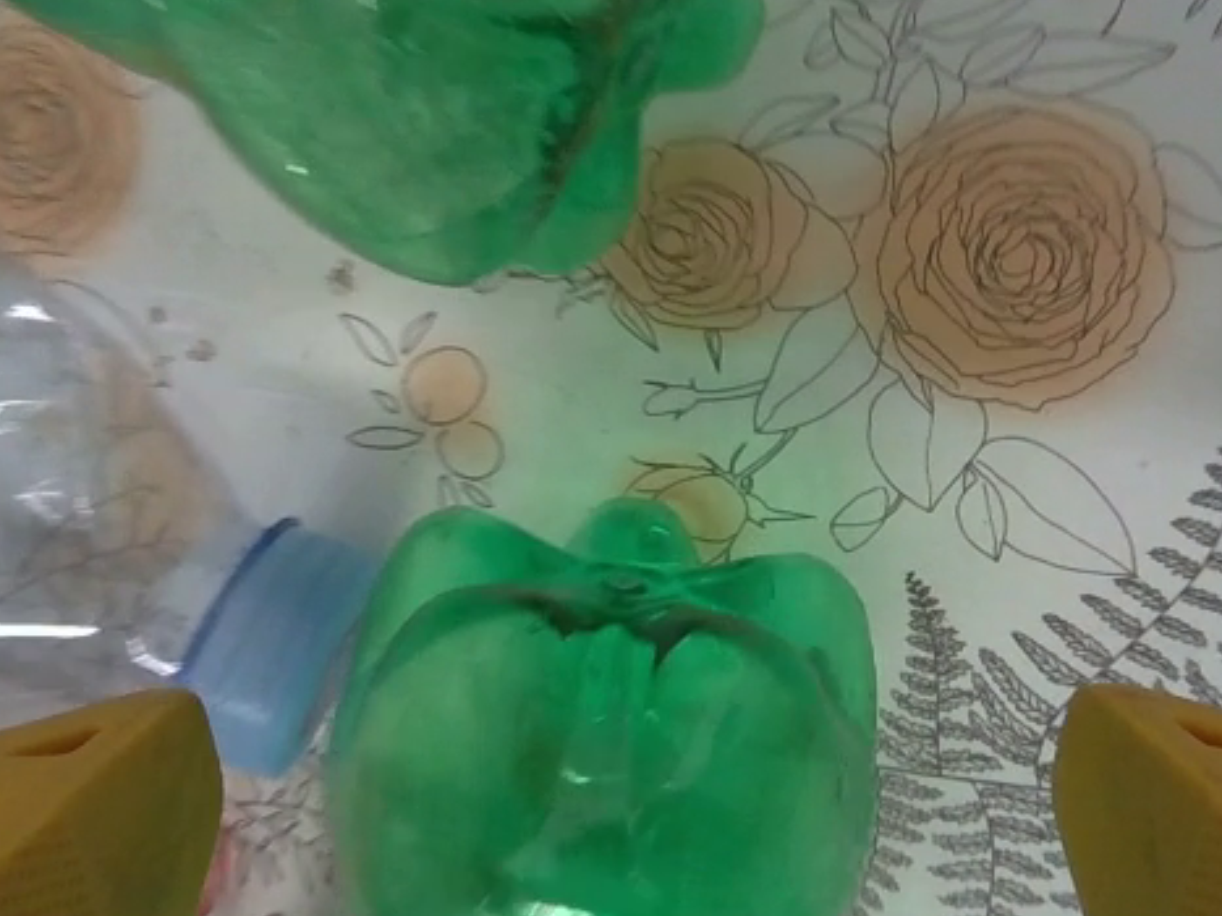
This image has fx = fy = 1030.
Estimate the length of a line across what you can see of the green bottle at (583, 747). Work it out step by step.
Real span ≈ 5.9 cm
Edge pixels: (328, 747), (875, 747)
Apparent span = 875 − 328 = 547 px
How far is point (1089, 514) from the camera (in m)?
0.136
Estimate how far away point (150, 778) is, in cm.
8.3
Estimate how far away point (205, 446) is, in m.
0.157
